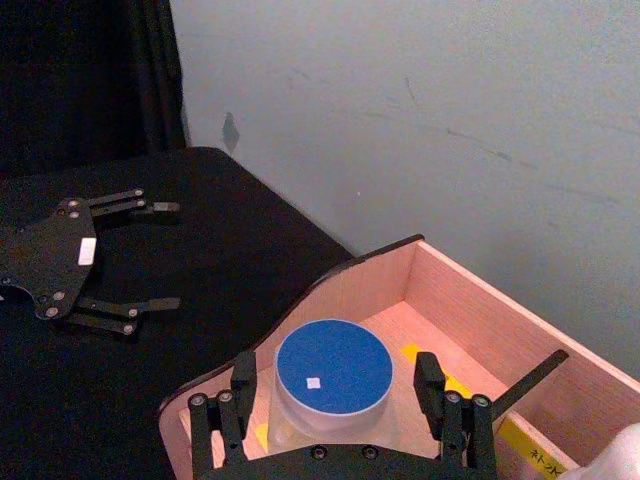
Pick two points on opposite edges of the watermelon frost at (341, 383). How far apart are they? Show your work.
True span ≈ 4.8 cm
Opposite edges: (275, 387), (392, 381)
Apparent span = √((392 - 275)² + (387 - 381)²) = 117 px
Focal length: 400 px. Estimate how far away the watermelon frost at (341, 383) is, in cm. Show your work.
Distance = focal length · true span / apparent span = 400 · 4.8 / 117 = 16.4 cm
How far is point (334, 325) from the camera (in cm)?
18.4
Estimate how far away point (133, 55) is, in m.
0.742
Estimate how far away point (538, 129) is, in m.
0.270
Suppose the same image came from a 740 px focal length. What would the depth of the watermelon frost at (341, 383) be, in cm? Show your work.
Distance = focal length · true span / apparent span = 740 · 4.8 / 117 = 30.4 cm
